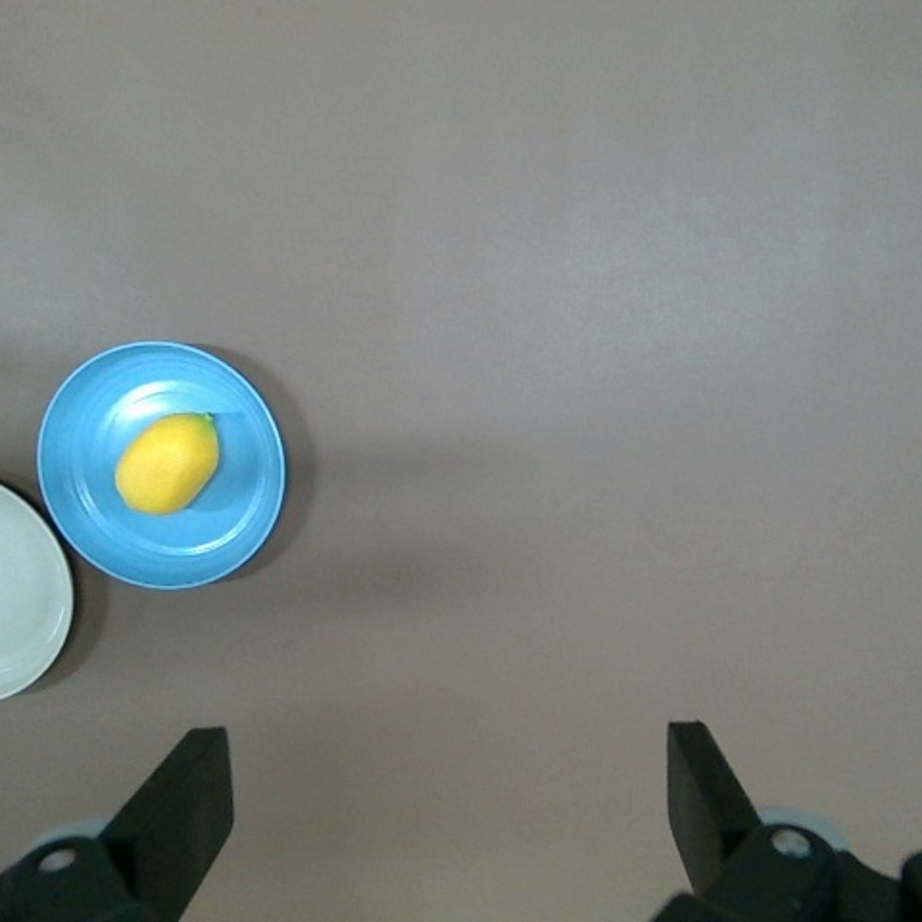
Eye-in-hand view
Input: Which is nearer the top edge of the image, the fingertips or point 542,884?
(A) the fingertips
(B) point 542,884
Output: A
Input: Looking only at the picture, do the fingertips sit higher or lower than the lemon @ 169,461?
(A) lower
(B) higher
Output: A
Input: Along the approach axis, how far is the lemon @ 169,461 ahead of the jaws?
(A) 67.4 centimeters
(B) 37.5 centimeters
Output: B
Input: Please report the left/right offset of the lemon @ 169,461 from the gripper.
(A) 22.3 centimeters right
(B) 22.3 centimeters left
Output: B
